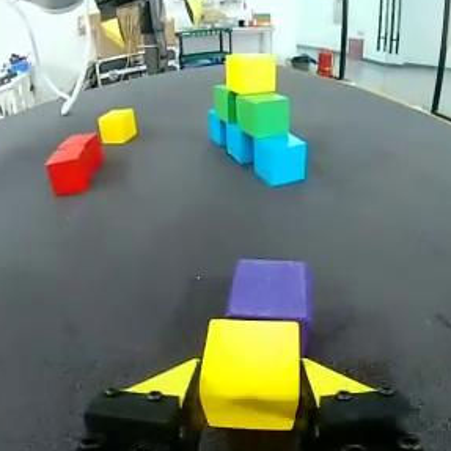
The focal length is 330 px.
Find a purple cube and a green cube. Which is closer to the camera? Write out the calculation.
Purple cube: pixel (271, 289), depth ≈ 12.1 cm
Green cube: pixel (263, 113), depth ≈ 22.9 cm
Compare the depths: 12.1 < 22.9
Closer: purple cube
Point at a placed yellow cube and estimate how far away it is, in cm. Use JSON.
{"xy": [117, 128], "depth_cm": 31.6}
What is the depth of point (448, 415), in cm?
10.4
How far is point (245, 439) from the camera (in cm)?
10.4
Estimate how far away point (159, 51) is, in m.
2.21
